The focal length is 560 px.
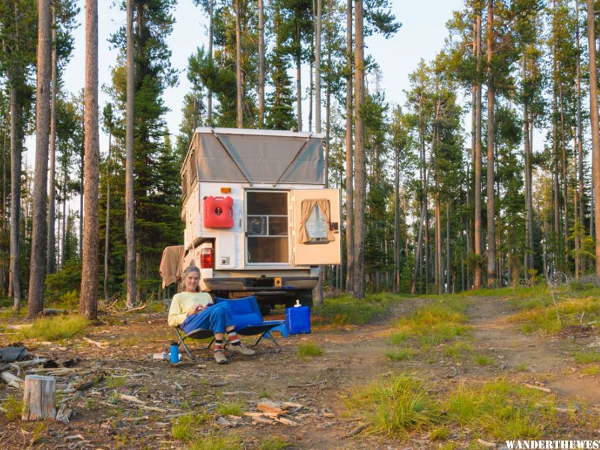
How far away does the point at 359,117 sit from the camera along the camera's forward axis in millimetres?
14899

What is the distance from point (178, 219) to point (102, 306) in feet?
30.5

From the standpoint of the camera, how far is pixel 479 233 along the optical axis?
77.1 ft

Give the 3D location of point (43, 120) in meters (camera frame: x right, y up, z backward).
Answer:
(-5.50, 2.24, -12.12)

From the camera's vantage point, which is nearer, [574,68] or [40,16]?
[40,16]

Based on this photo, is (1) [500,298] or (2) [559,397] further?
(1) [500,298]

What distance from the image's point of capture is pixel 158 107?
22.0m

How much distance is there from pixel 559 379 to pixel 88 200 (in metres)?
8.20

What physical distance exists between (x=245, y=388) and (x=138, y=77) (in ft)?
65.3

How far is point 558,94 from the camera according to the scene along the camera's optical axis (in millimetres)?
29521

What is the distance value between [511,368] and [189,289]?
392 cm

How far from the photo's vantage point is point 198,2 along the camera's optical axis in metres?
22.9

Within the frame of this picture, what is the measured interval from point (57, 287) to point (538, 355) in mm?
18995

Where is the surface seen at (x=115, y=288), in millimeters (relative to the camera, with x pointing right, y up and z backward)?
(-7992, -2761, -24457)

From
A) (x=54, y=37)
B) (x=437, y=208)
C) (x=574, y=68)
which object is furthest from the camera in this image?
(x=437, y=208)

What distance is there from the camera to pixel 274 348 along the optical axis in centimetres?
751

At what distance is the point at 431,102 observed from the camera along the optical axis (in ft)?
104

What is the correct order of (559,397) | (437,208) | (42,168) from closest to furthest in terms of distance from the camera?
(559,397), (42,168), (437,208)

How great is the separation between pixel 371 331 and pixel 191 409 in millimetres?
5299

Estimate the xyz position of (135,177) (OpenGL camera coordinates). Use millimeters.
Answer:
(-6431, 1851, -22097)

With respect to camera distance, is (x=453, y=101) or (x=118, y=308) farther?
(x=453, y=101)

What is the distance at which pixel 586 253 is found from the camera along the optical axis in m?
14.3

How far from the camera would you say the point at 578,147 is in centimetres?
2654
